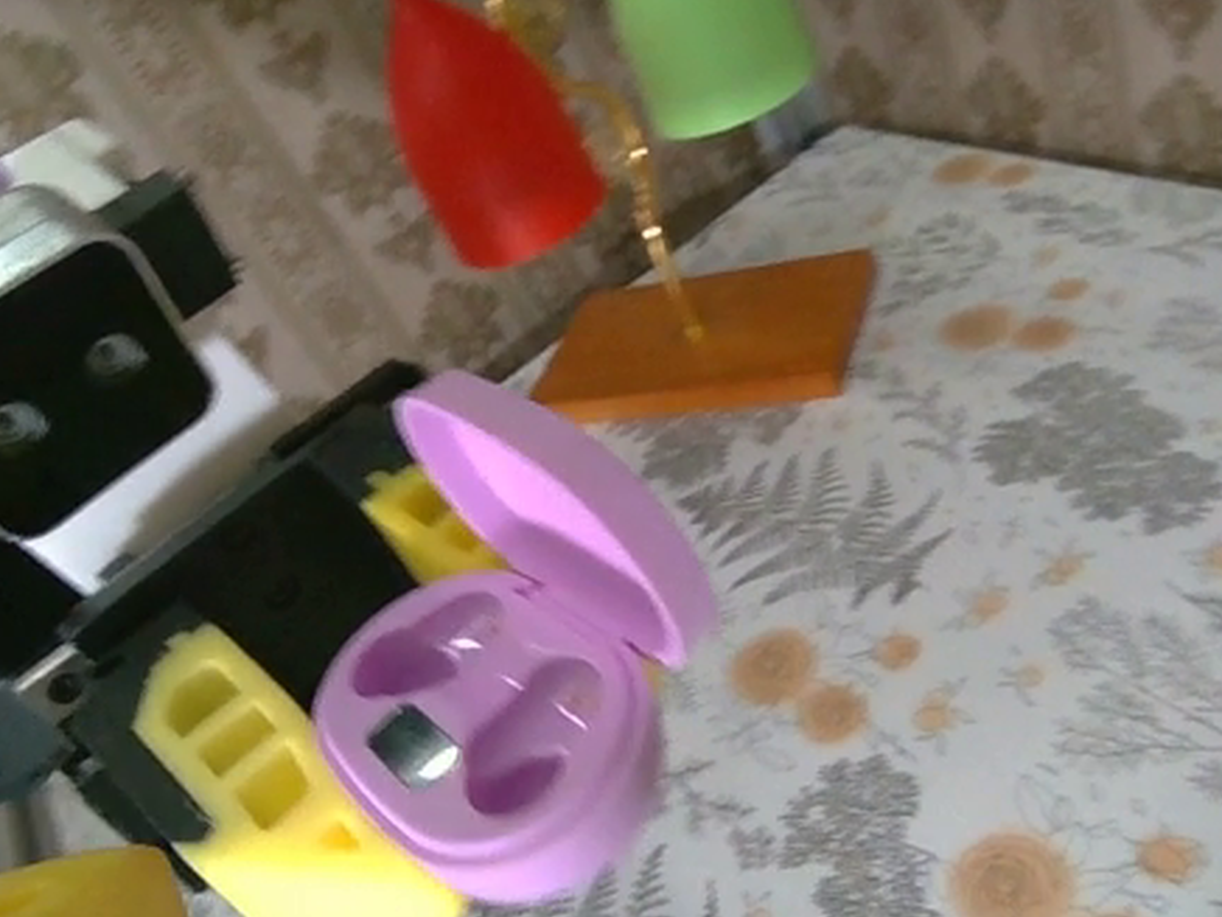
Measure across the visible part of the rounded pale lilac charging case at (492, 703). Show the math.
Physical size ≈ 5.9 cm
Edge pixels: (437, 874), (581, 432)
Size in pixels = √((581 - 437)² + (874 - 432)²) = 465 px
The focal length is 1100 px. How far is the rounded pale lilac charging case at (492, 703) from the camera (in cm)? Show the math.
Depth = focal length · physical size / size in pixels = 1100 · 5.9 / 465 = 14.0 cm
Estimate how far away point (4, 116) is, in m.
0.61
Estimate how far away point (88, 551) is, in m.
0.20
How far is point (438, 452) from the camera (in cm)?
16.6
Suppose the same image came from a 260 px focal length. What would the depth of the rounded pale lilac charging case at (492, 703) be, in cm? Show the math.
Depth = focal length · physical size / size in pixels = 260 · 5.9 / 465 = 3.3 cm
